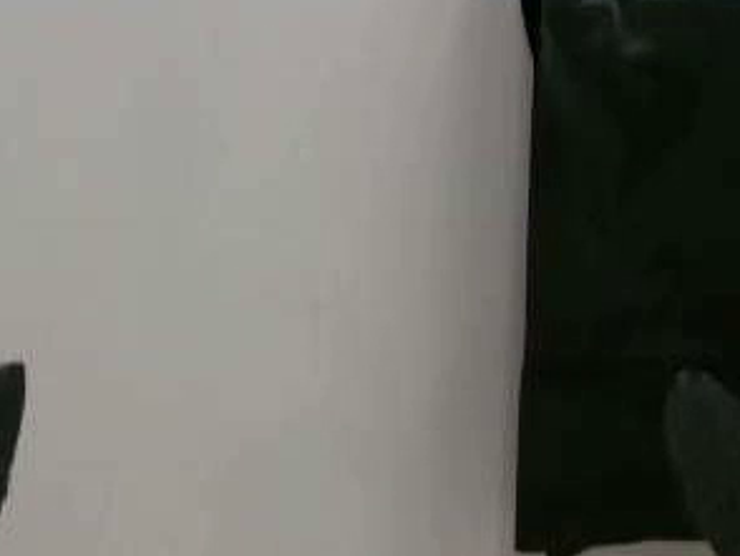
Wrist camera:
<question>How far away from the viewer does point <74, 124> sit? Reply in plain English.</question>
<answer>The depth at point <74, 124> is 46.2 centimeters.</answer>
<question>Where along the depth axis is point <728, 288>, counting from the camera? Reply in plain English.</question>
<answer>The camera is separated from point <728, 288> by 50.1 centimeters.</answer>
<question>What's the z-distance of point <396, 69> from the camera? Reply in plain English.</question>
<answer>Point <396, 69> lies at roughly 48.3 centimeters from the camera.</answer>
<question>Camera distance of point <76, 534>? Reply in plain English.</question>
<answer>Point <76, 534> has a depth from the camera of 52.1 centimeters.</answer>
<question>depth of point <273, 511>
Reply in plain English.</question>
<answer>Point <273, 511> is at a depth of 53.8 centimeters.</answer>
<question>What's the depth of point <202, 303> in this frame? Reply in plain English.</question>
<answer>The estimated depth of point <202, 303> from the camera is 49.7 centimeters.</answer>
